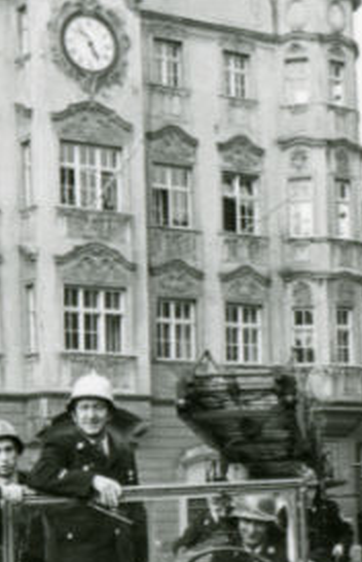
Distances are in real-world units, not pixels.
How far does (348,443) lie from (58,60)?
13.1 m

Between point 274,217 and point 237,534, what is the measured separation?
33251mm

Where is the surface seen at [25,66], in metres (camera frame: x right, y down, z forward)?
(-3.69, -5.06, 35.90)

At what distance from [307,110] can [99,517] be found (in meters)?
34.2

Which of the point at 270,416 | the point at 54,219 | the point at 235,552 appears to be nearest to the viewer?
the point at 235,552

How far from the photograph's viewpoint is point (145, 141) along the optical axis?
37.6 m

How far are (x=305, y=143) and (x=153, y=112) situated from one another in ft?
15.4

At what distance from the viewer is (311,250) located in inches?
1585

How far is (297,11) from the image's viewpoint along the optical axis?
41.4 metres

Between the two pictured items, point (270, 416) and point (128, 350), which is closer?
point (270, 416)

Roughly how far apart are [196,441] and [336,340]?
5571mm

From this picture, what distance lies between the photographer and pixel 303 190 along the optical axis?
133 feet

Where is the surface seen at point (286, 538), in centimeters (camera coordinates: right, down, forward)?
(51, 123, 714)

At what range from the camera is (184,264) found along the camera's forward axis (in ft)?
125

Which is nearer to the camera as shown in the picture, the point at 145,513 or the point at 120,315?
the point at 145,513

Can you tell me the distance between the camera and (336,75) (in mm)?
41851

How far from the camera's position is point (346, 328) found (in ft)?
134

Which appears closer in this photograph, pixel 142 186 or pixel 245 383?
pixel 245 383

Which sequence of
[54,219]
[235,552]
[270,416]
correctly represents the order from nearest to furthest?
[235,552], [270,416], [54,219]

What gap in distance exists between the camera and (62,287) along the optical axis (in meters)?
35.2

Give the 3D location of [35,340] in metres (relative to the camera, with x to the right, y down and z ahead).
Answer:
(-3.40, 1.39, 35.06)

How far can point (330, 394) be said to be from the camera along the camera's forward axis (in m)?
39.7

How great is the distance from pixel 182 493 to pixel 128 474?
654mm
